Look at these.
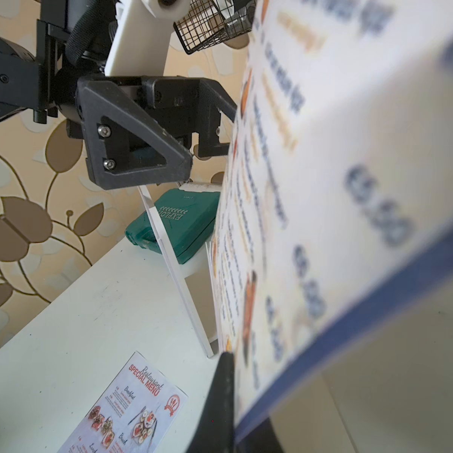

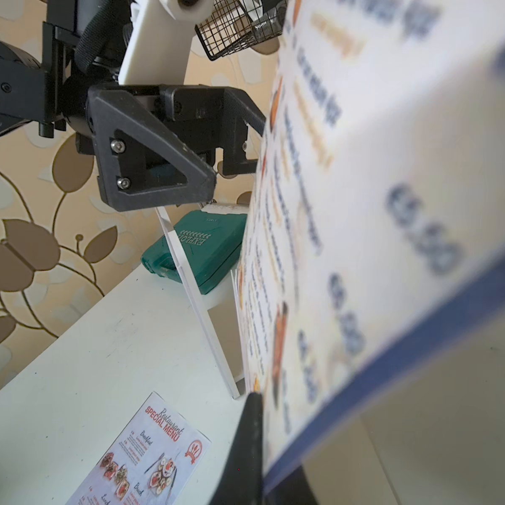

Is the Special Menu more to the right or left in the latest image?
Left.
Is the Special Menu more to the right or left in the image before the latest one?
Left.
